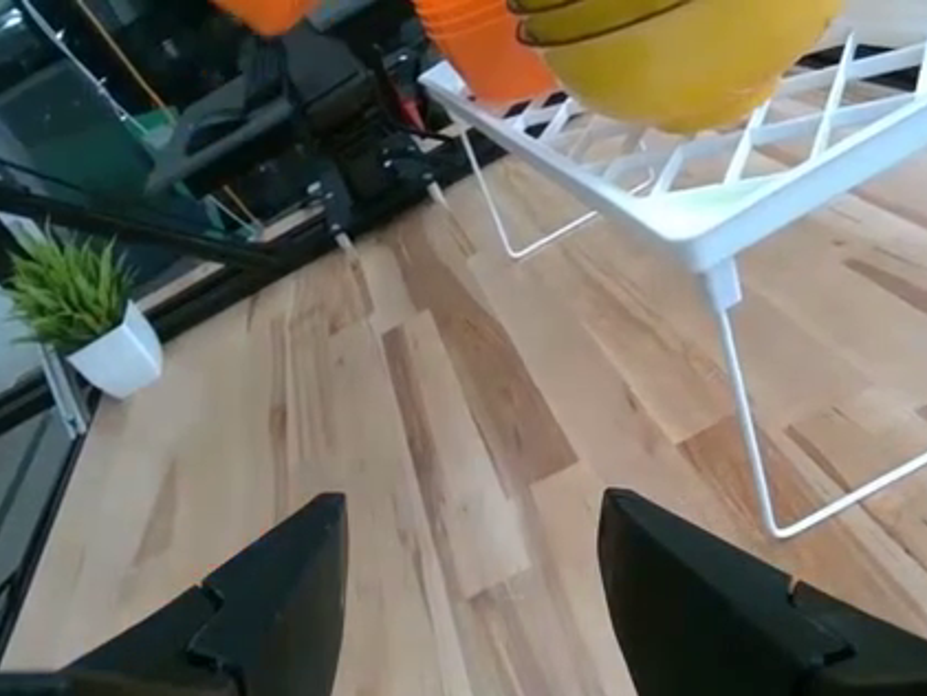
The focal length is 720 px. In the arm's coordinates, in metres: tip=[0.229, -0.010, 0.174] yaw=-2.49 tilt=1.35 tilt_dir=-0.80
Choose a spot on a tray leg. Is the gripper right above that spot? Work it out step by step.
Tray leg: pixel (721, 278)
Spot straight below the gripper: below the picture
Gap right in the picture ≈ 0.065 m
Gap up in the picture ≈ 0.118 m
Picture right, in the arm's axes = (cos(yaw), sin(yaw)) = (cos(-2.49), sin(-2.49)) = (-0.795, -0.606)
Picture up, in the arm's axes = (-sin(yaw), cos(yaw)) = (0.606, -0.795)
Move = gap right × picture right + gap up × picture up = 0.065 × (-0.795, -0.606) + 0.118 × (0.606, -0.795) = (0.020, -0.133) m
New position = tip + move = (0.229, -0.010) + (0.020, -0.133) = (0.249, -0.143) m
Length of the move = √(0.020² + (-0.133)²) = 0.134 m
Lined up (within 0.02 m)? 0.134 ≥ 0.02, so no
